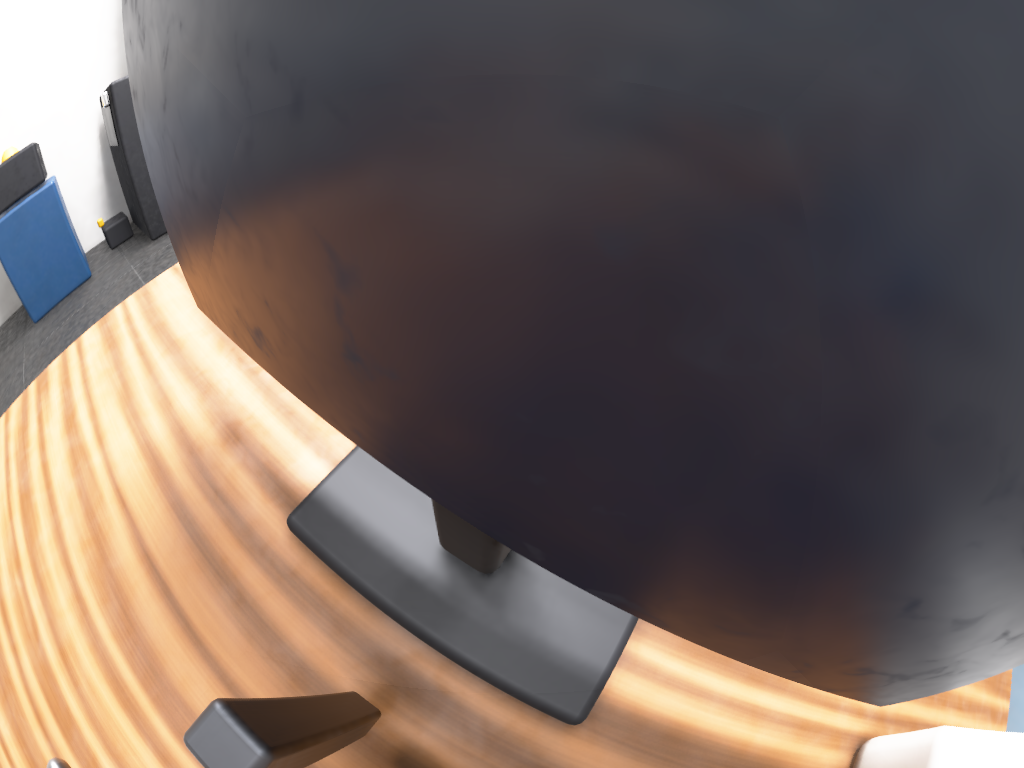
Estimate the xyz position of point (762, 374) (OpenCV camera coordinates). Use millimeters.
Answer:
(45, -2, 61)

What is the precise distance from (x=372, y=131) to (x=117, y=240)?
3.972 meters

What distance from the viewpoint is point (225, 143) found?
103 millimetres

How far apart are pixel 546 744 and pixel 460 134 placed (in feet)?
1.088

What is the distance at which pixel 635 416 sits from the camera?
0.085 m

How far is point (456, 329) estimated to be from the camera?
0.099 metres

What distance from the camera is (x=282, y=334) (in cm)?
17.5

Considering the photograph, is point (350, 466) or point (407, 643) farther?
point (350, 466)

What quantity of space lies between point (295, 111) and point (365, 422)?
13.8 centimetres

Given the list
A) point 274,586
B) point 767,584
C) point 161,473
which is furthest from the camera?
point 161,473

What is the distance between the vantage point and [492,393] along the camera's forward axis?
0.355ft

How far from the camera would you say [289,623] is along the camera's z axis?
232 mm

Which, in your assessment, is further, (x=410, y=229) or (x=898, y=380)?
(x=410, y=229)

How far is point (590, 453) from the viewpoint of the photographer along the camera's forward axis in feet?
0.334

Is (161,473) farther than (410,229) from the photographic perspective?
Yes

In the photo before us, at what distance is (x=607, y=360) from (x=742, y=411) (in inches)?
1.17

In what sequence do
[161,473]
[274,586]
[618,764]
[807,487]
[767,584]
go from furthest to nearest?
[161,473]
[274,586]
[618,764]
[767,584]
[807,487]

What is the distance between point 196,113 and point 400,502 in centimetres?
29.0

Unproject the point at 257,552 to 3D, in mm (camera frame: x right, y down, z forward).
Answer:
(-215, 142, 264)

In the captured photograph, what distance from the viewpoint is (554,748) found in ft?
0.637

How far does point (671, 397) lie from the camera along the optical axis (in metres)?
0.076

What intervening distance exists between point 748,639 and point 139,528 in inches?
19.04

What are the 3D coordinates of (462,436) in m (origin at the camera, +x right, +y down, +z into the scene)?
(-0.017, 0.018, 0.134)
